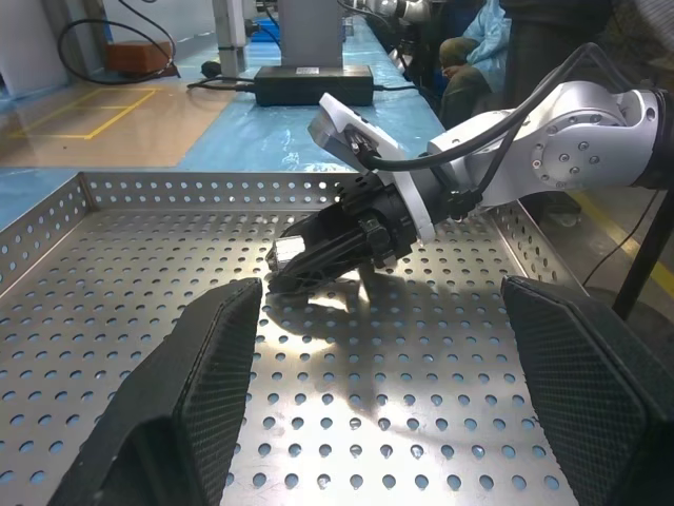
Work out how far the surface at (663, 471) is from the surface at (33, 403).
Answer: Around 266 mm.
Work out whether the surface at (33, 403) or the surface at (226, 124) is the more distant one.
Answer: The surface at (226, 124).
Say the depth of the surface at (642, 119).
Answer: Around 232 mm.
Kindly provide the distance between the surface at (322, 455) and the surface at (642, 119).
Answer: Around 255 mm.
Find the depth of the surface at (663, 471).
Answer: Around 57 mm.
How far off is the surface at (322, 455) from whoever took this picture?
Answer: Around 191 mm.
